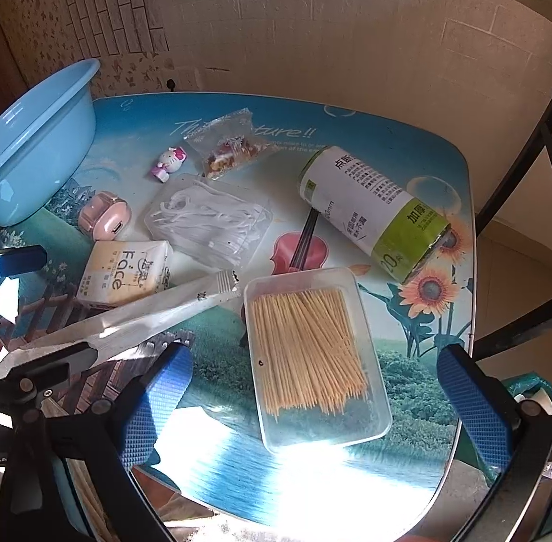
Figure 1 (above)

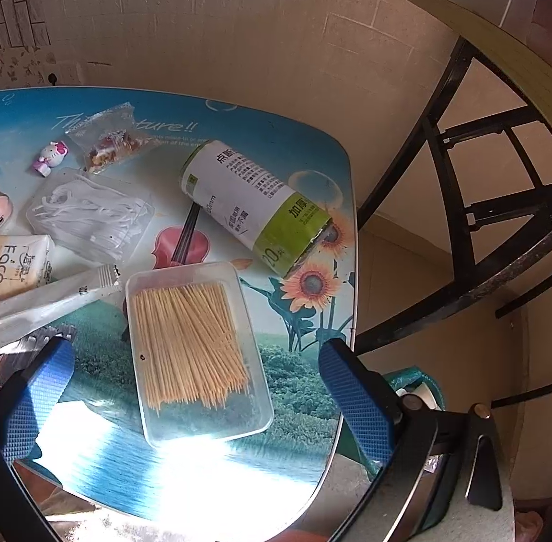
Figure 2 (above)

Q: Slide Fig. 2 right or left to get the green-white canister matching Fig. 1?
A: Right
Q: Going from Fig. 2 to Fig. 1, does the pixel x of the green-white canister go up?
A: Yes
